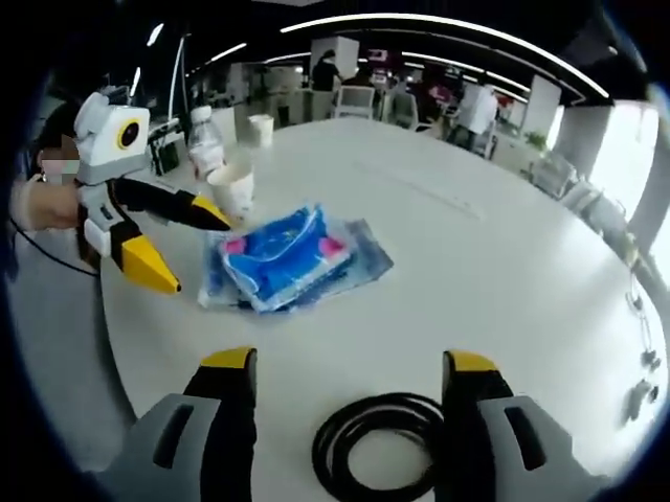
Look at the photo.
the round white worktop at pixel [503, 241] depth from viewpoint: 13.1 in
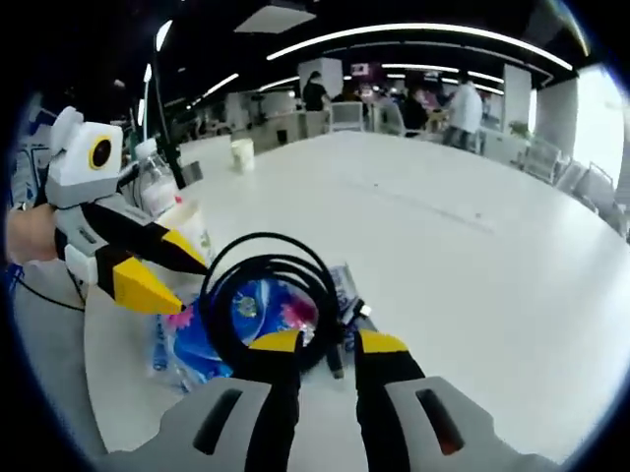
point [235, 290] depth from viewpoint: 6.2 in
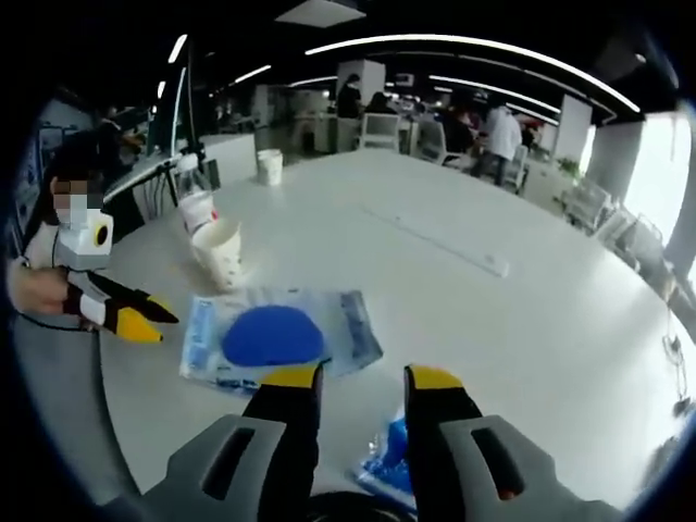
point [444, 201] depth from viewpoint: 21.8 in
